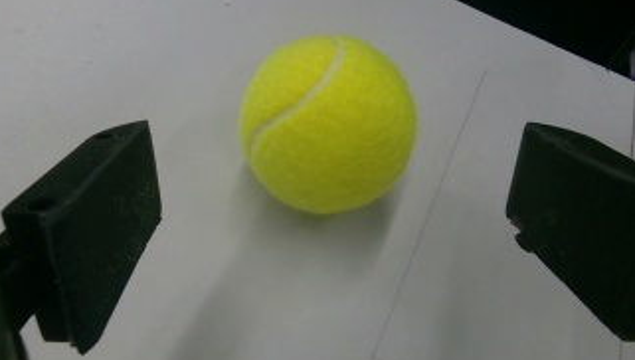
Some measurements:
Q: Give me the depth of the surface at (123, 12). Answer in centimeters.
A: 22.4cm
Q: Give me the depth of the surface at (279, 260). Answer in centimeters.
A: 16.9cm
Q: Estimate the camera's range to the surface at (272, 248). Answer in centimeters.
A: 17.1cm
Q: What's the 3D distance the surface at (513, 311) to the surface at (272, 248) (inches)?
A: 4.1in
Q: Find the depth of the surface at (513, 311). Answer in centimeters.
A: 18.0cm
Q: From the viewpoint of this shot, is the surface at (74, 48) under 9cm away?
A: No
